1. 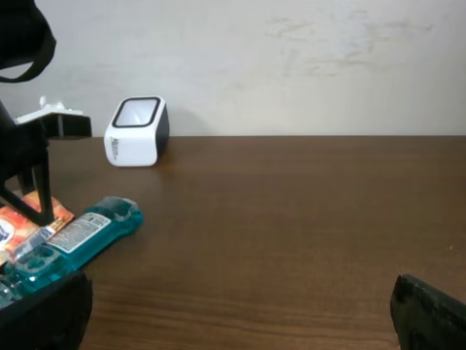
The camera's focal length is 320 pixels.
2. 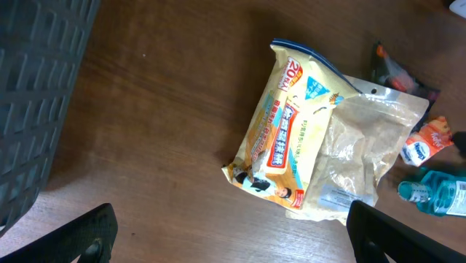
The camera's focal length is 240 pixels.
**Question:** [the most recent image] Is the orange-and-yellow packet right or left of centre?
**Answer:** right

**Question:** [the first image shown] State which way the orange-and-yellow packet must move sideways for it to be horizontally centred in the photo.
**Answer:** right

